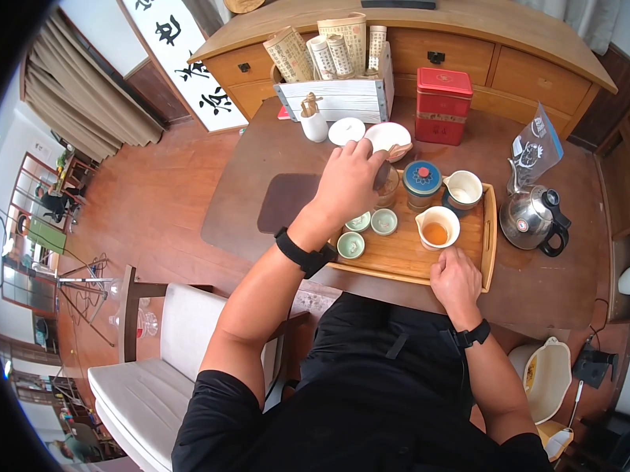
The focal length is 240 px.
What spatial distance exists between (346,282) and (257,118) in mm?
607

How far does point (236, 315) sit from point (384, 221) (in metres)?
0.35

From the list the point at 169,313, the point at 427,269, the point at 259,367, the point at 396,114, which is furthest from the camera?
the point at 169,313

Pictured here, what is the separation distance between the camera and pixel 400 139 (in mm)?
529

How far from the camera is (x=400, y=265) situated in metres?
0.48

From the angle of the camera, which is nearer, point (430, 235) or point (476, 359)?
point (476, 359)

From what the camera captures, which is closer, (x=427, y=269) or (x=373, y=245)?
(x=427, y=269)

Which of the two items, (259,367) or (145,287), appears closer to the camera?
(259,367)

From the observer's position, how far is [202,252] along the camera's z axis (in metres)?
1.43

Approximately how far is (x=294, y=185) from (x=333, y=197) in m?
0.32

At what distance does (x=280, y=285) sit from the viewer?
1.081 ft

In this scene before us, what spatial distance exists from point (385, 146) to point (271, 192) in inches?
12.75

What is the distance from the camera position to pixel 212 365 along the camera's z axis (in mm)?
268

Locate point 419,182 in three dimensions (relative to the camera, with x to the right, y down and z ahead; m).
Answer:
(0.186, -0.096, 0.401)

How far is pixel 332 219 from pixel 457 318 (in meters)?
0.28

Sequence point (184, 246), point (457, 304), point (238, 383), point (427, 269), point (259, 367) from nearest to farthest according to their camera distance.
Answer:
point (238, 383), point (259, 367), point (457, 304), point (427, 269), point (184, 246)

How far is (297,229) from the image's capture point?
1.137 ft

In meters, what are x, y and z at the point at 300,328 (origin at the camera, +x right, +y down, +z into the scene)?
(-0.073, 0.417, 1.041)

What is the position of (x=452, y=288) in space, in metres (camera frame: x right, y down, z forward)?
(0.242, 0.095, 0.376)

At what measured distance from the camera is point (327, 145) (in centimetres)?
65.9

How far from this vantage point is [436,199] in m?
0.48

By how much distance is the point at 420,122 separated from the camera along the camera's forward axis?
1.589ft

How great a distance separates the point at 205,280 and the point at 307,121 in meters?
1.17
